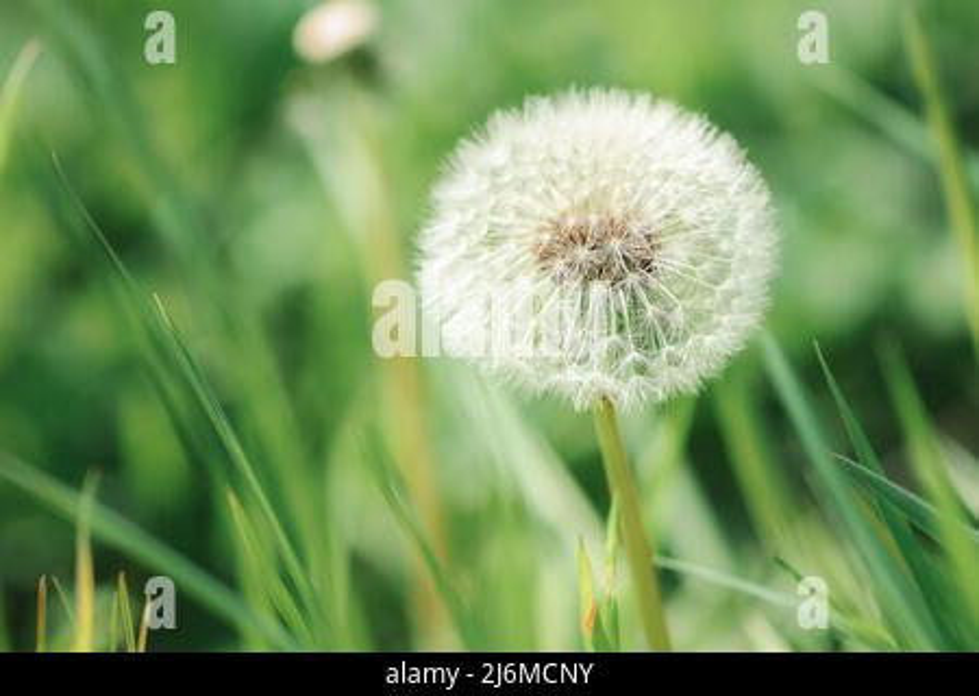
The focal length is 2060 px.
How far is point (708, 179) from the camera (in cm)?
27.6
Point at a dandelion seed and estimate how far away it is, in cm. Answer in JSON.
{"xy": [599, 246], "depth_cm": 27.2}
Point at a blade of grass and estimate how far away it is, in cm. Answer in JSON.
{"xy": [194, 383], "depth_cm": 25.0}
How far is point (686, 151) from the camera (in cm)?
28.0
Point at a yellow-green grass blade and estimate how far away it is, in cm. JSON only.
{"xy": [853, 514], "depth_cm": 25.3}
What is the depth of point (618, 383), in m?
0.259
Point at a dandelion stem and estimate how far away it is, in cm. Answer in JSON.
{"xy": [631, 527], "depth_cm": 25.7}
